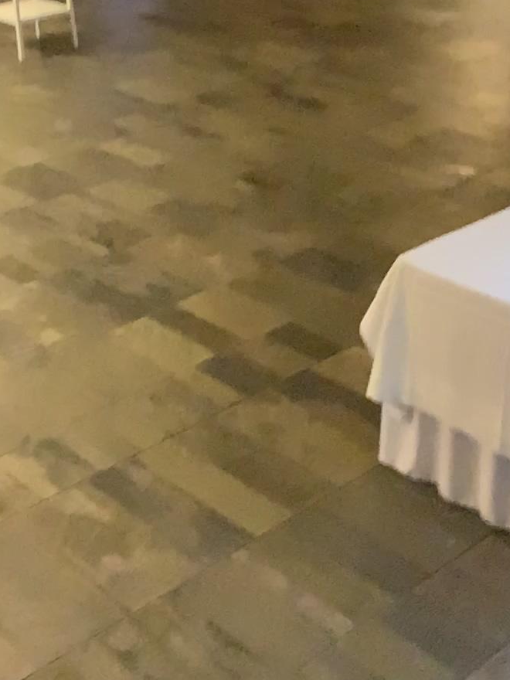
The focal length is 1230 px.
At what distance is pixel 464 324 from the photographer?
3.46 meters

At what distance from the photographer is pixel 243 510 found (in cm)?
375

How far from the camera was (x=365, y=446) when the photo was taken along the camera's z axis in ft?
13.3

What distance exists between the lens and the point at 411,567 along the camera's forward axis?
3.49m

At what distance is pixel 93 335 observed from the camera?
4.73m

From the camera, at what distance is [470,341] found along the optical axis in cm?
346

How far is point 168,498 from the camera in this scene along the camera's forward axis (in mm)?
3812

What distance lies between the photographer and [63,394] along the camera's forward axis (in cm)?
436
